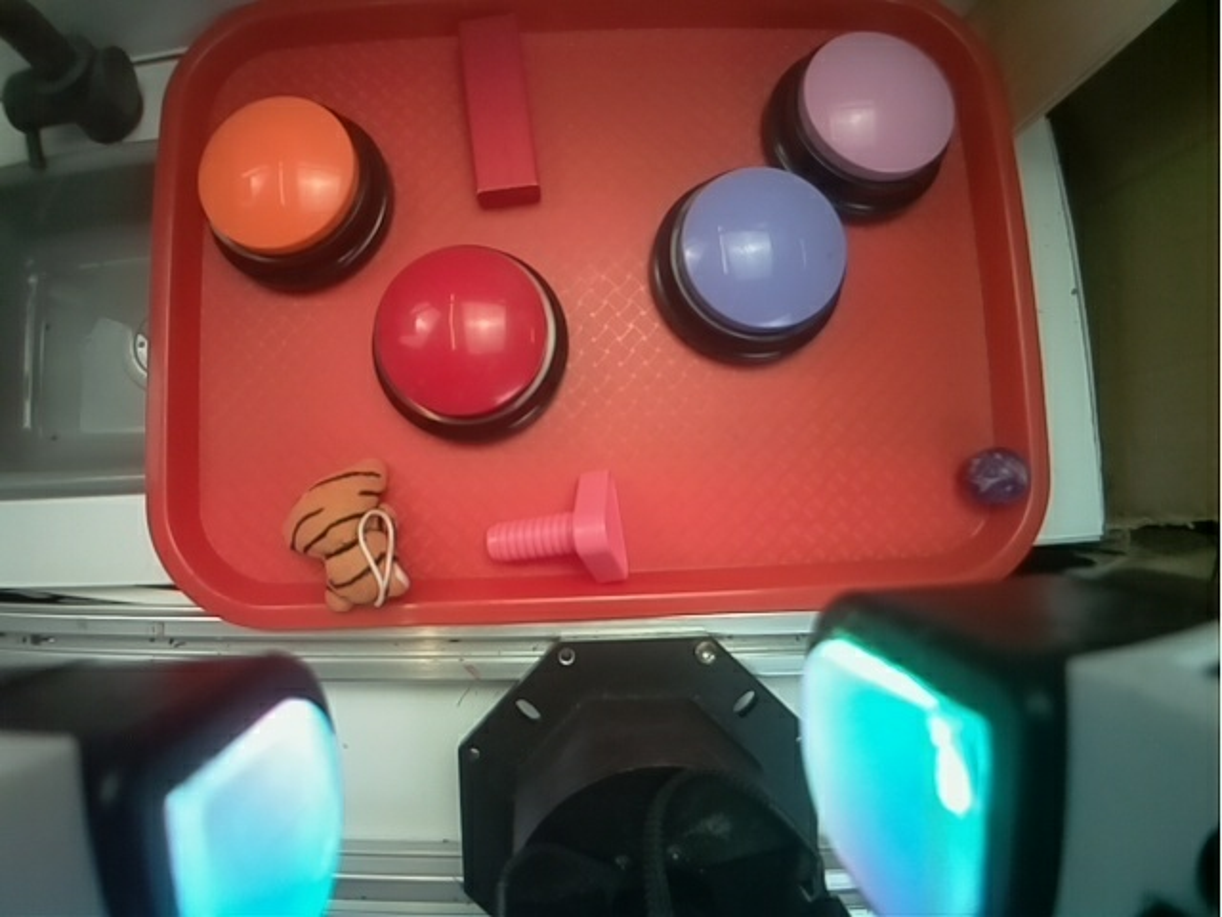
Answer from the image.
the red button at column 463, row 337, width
8.3cm or so.

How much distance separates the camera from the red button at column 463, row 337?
Depth: 26.5cm.

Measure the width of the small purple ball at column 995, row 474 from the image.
Around 3.0cm, I'd say.

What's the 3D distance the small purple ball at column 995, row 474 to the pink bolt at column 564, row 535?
Approximately 20.2cm.

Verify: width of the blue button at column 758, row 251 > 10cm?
No

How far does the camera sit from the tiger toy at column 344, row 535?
Looks like 26.1cm.

